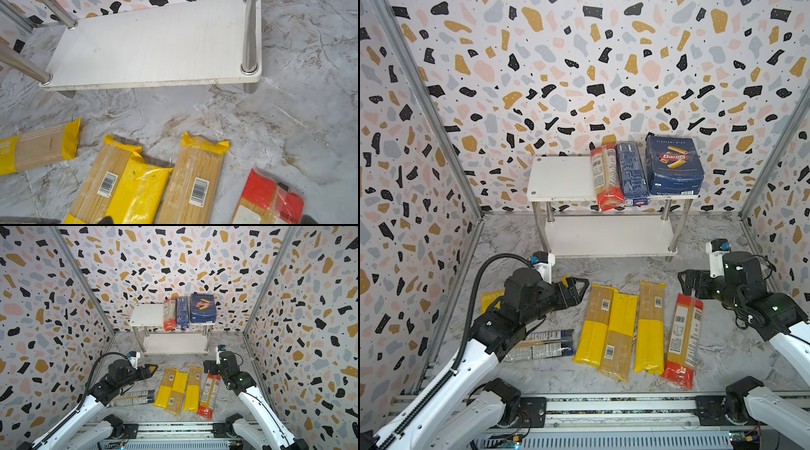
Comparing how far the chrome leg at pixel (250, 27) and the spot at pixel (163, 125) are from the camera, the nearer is the chrome leg at pixel (250, 27).
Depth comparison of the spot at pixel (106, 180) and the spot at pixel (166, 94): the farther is the spot at pixel (166, 94).
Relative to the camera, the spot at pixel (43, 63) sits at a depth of 65 cm.
